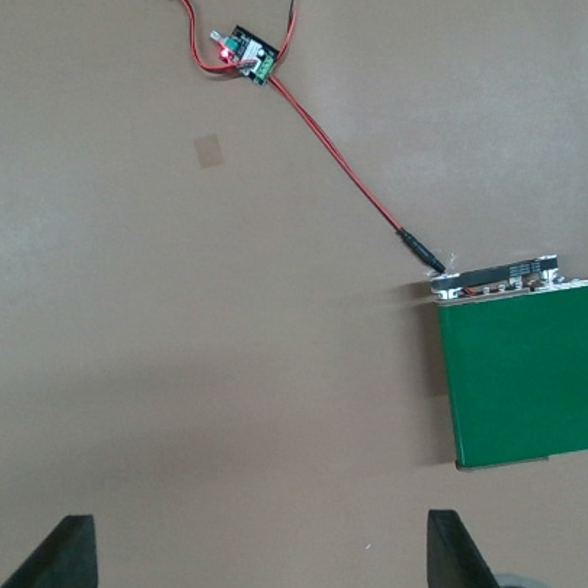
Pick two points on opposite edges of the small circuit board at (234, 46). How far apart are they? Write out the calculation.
True span: about 6.8 cm
Opposite edges: (212, 32), (272, 70)
Apparent span = sqrt((272 - 212)^2 + (70 - 32)^2) = 71 px
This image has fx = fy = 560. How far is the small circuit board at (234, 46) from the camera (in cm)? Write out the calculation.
Distance from the camera = focal length * true span / apparent span = 560 * 6.8 / 71 = 53.6 cm
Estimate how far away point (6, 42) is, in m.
0.537
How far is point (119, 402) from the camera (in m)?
0.580
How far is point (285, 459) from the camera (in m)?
0.583
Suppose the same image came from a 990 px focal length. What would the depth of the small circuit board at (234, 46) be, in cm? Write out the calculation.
Distance from the camera = focal length * true span / apparent span = 990 * 6.8 / 71 = 94.8 cm
